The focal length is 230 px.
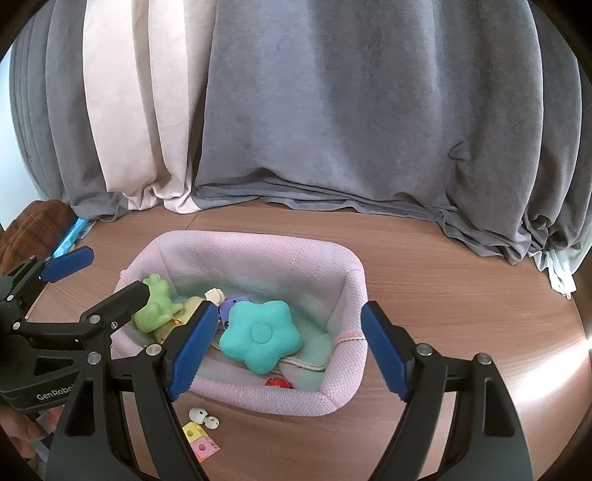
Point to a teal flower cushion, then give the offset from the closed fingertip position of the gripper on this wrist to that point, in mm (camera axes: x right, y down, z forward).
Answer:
[261,335], offset (-28, 52, 70)

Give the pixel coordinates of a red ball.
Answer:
(278,383)

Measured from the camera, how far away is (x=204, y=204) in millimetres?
468

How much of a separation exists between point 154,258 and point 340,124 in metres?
0.349

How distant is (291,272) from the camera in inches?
8.18

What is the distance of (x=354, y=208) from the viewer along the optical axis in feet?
1.466

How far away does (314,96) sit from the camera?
1.046 feet

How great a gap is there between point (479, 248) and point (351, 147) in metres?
0.311

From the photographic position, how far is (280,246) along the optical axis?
0.208 metres

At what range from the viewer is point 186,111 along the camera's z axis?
0.315m

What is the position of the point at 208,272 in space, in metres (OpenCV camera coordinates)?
(-0.090, 0.036, 0.239)

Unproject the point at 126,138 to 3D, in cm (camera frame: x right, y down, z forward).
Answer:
(-30.8, -19.3, 31.4)

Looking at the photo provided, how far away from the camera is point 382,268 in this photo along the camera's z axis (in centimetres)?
32.6

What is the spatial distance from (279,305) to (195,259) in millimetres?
102

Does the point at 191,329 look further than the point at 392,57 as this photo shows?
No

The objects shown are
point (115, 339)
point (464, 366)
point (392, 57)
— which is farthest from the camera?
point (392, 57)

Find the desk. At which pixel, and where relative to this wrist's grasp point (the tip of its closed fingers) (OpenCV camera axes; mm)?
(463, 296), offset (265, 49, 138)

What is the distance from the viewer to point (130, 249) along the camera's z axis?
15.30 inches

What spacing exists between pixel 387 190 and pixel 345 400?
1.206 ft

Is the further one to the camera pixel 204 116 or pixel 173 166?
pixel 173 166

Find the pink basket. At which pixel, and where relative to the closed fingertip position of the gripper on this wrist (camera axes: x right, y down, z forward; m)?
(259, 252), offset (-0.030, -0.026, 0.082)

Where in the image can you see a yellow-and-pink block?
[200, 440]
